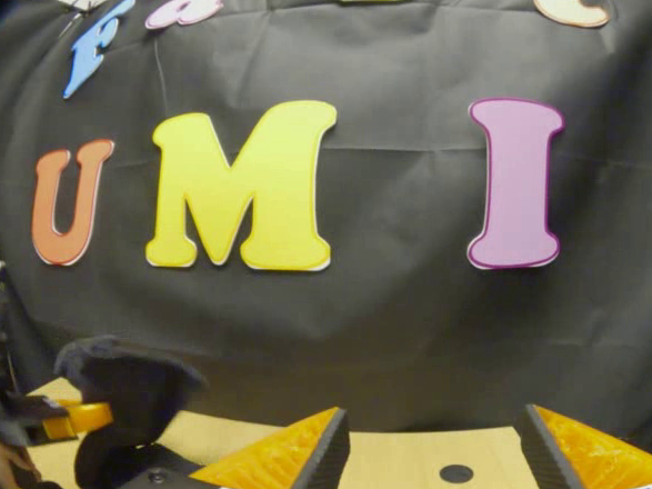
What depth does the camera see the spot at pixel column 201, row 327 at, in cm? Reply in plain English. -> From the viewpoint of this photo, the spot at pixel column 201, row 327 is 61.1 centimeters away.
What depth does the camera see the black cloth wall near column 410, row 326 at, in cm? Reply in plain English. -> From the viewpoint of this photo, the black cloth wall near column 410, row 326 is 54.9 centimeters away.
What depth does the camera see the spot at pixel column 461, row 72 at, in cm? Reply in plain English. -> From the viewpoint of this photo, the spot at pixel column 461, row 72 is 53.7 centimeters away.
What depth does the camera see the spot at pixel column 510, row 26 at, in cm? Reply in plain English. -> From the viewpoint of this photo, the spot at pixel column 510, row 26 is 51.9 centimeters away.
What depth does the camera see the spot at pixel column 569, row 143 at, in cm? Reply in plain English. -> From the viewpoint of this photo, the spot at pixel column 569, row 143 is 48.4 centimeters away.
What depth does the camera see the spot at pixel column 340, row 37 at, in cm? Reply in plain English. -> From the viewpoint of this photo, the spot at pixel column 340, row 37 is 58.6 centimeters away.
